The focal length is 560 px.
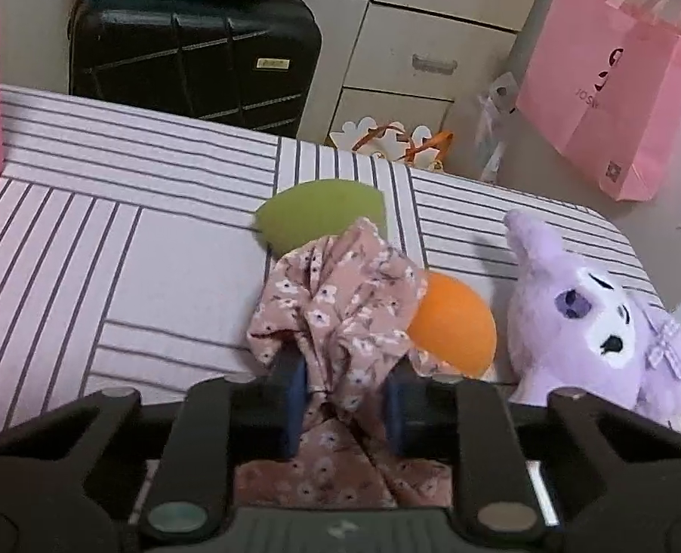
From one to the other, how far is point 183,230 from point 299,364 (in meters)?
0.115

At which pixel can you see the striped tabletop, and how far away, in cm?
(92, 248), 20.1 cm

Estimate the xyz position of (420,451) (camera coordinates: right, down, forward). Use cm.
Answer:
(1.5, 3.3, 10.2)

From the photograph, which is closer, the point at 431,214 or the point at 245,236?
the point at 245,236

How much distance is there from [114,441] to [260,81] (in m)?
0.736

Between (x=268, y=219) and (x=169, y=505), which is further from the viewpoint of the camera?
(x=268, y=219)

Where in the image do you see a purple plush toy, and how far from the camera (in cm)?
(583, 331), 19.6 cm

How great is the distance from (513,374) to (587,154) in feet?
2.246

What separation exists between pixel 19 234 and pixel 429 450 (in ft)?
0.570

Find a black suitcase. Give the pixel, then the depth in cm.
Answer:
(198, 59), 69.1 cm

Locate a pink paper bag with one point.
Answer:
[613,97]

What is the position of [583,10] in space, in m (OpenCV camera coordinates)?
(0.393, -0.417, 0.770)

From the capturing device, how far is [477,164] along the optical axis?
1101 millimetres

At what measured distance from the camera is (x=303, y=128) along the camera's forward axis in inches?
43.99

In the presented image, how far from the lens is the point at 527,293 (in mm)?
215

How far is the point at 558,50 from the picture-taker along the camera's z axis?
32.76 inches

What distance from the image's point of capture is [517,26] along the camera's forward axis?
1037 mm

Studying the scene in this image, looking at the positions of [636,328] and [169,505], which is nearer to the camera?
[169,505]

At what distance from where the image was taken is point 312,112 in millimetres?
1091

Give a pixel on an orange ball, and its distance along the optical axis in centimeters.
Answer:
(458, 324), 18.7 centimeters

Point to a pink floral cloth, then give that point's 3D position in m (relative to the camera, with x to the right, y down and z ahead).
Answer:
[341,301], at (0.000, 0.006, 0.145)

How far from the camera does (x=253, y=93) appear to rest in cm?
75.9

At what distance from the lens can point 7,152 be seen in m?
0.218
